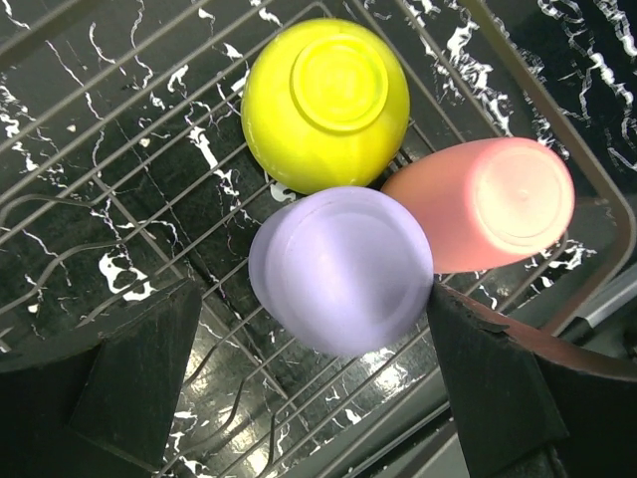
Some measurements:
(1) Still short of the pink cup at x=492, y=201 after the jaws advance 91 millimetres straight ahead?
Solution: no
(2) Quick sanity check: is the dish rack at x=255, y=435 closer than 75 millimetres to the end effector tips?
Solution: no
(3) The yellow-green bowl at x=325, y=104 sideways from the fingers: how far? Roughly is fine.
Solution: right 4 millimetres
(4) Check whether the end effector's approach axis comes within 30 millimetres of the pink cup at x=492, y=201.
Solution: no
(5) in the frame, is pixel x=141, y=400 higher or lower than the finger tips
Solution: lower
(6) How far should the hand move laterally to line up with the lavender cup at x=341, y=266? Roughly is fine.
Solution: right 9 millimetres
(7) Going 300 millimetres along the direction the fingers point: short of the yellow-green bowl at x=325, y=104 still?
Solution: no
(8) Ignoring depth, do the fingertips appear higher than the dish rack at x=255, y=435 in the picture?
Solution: yes
